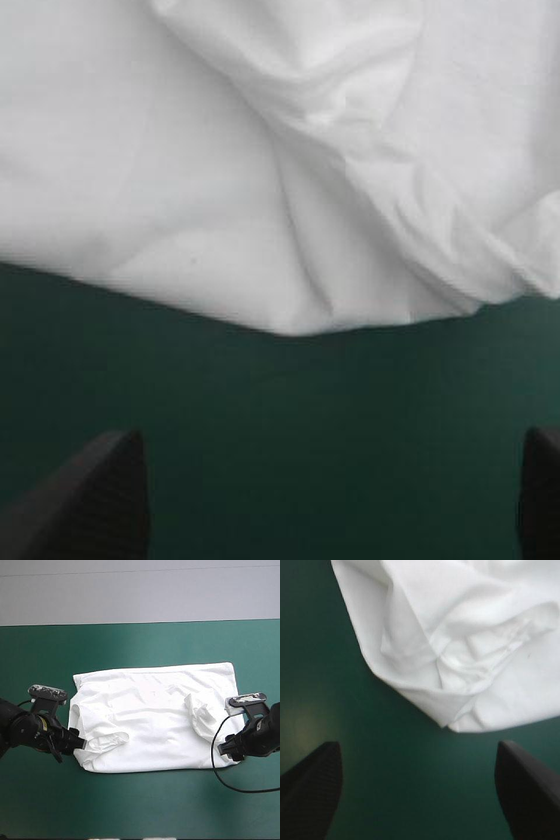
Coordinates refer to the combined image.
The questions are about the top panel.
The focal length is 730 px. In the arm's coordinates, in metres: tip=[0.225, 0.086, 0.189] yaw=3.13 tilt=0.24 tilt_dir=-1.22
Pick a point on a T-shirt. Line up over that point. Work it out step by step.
T-shirt: at (337, 158)
Going straight down, the gripper lands at: (354, 340)
Offset right in the image ≈ -0.007 m
Offset up in the image ≈ 0.057 m
Image right, in the arm's axes = (cos(yaw), sin(yaw)) = (cos(3.13), sin(3.13)) = (-1.000, 0.012)
Image up, in the arm's axes = (-sin(yaw), cos(yaw)) = (-0.012, -1.000)
Move = offset right · image right + offset up · image up = -0.007 · (-1.000, 0.012) + 0.057 · (-0.012, -1.000) = (0.006, -0.057) m
New position = tip + move = (0.225, 0.086) + (0.006, -0.057) = (0.231, 0.029) m
Length of the move = √(0.006² + (-0.057)²) = 0.057 m
Lined up before the move (within 0.02 m)? 0.057 ≥ 0.02, so no
